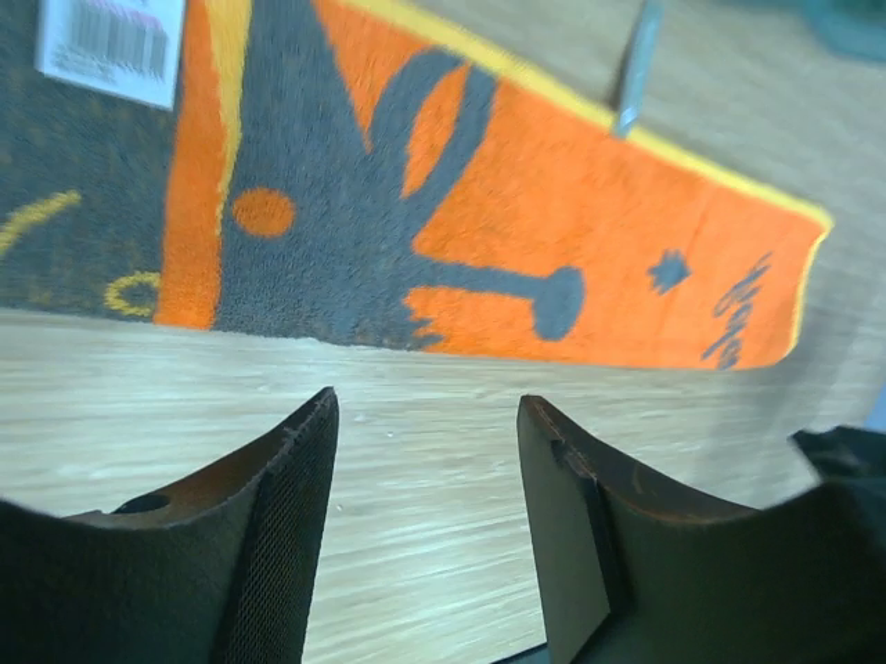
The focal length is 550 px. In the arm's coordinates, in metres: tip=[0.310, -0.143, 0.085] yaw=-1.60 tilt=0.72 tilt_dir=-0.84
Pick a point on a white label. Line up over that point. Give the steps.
White label: pixel (115, 47)
Where the gripper would land: (324, 314)
Gap right in the picture ≈ -0.054 m
Gap up in the picture ≈ 0.088 m
Picture right, in the arm's axes = (cos(yaw), sin(yaw)) = (cos(-1.60), sin(-1.60)) = (-0.029, -1.000)
Picture up, in the arm's axes = (-sin(yaw), cos(yaw)) = (1.000, -0.029)
Move = gap right · picture right + gap up · picture up = -0.054 · (-0.029, -1.000) + 0.088 · (1.000, -0.029) = (0.090, 0.051) m
Goal = tip + move = (0.310, -0.143) + (0.090, 0.051) = (0.400, -0.092) m
Length of the move = √(0.090² + 0.051²) = 0.103 m
Lined up before the move (within 0.02 m)? 0.103 ≥ 0.02, so no
